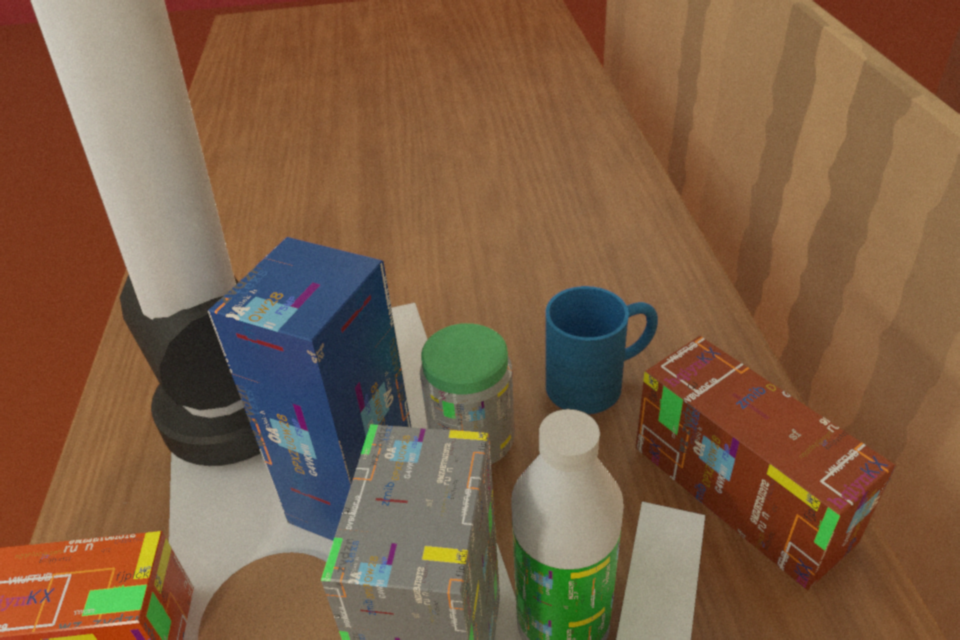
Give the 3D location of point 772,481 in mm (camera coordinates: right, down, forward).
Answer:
(188, 104, 503)

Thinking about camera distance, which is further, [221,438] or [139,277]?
[221,438]

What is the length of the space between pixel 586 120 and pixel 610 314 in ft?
1.543

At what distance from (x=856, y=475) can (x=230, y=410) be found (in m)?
0.456

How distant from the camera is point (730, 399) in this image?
0.539m

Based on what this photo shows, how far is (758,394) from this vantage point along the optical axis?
21.30 inches

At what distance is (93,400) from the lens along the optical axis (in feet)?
2.281

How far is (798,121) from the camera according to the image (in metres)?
0.822

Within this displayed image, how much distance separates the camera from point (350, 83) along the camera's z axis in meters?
1.165

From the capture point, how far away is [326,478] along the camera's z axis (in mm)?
514

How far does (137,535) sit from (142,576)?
32mm

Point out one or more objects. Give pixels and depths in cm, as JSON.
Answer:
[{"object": "box", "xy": [313, 370], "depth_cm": 43.9}, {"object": "bottle", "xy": [566, 534], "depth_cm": 40.5}]

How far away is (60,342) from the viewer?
6.343ft

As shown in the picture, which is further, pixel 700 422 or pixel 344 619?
pixel 700 422

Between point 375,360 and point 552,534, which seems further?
point 375,360

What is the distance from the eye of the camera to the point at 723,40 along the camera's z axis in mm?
986

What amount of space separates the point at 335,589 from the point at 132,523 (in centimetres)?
30.5

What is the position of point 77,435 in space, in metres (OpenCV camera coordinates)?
(-0.343, 0.098, 0.665)
